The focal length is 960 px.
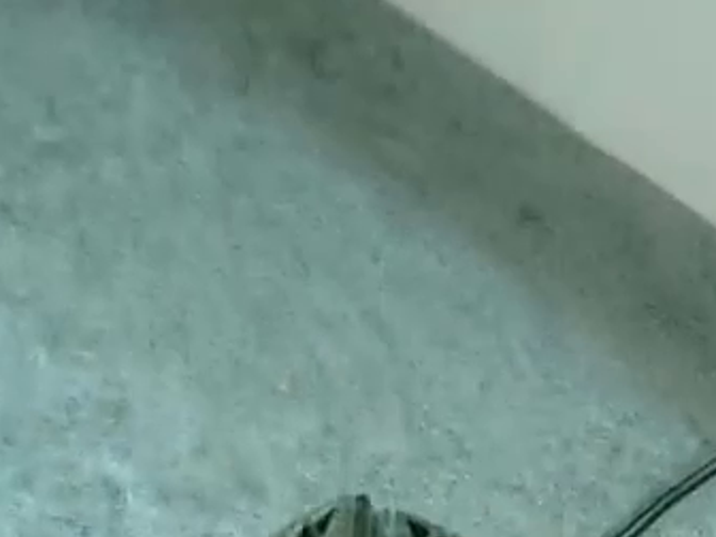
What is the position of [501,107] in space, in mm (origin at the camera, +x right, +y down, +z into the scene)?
(62, -69, 415)

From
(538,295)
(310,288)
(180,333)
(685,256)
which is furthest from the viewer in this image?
(685,256)

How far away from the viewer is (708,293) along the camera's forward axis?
381 mm

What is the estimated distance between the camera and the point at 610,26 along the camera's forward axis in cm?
38.9

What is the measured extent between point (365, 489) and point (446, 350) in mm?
63

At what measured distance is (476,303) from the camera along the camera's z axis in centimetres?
33.9

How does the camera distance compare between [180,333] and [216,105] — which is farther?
[216,105]

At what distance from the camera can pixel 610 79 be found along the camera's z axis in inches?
15.78

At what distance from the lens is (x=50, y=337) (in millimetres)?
282

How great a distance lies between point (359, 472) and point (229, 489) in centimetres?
3.9

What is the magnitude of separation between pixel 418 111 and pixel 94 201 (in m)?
0.14

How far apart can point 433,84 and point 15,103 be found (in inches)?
6.44

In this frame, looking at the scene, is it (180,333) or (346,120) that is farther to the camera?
(346,120)

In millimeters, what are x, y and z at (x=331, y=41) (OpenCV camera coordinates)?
(-10, -93, 406)

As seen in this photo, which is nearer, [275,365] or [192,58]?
[275,365]

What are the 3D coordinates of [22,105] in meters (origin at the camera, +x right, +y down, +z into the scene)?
(-0.109, -0.053, 0.334)

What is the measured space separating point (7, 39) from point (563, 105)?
22.0cm

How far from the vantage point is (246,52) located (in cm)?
38.6

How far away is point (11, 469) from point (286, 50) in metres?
0.21

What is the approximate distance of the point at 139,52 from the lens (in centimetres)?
36.7

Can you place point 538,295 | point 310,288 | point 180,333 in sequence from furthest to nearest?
point 538,295 > point 310,288 > point 180,333

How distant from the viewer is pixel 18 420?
0.26 metres

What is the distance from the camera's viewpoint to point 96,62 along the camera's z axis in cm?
35.7
